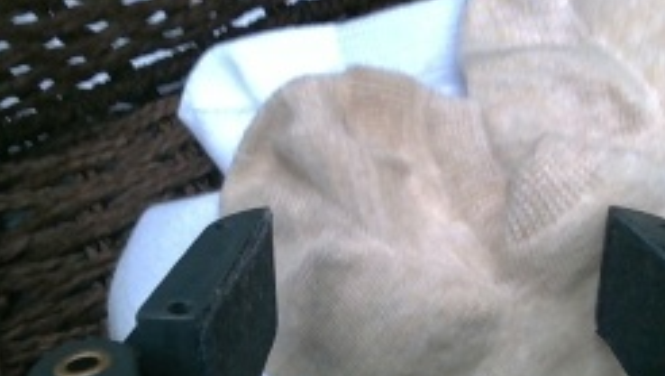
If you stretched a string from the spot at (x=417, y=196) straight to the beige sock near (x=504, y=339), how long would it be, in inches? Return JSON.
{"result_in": 1.3}
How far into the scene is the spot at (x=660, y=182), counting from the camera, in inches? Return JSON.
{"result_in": 3.6}
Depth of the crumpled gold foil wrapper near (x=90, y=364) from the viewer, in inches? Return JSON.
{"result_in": null}
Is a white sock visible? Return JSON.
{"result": true}
